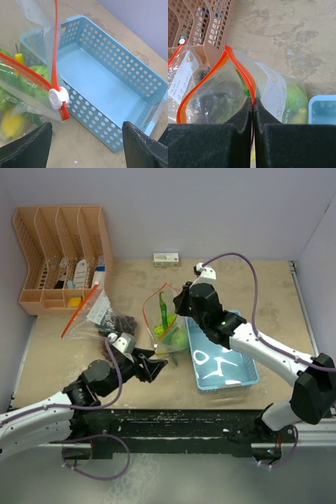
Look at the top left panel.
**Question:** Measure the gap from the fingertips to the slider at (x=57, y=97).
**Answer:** Roughly 34 mm.

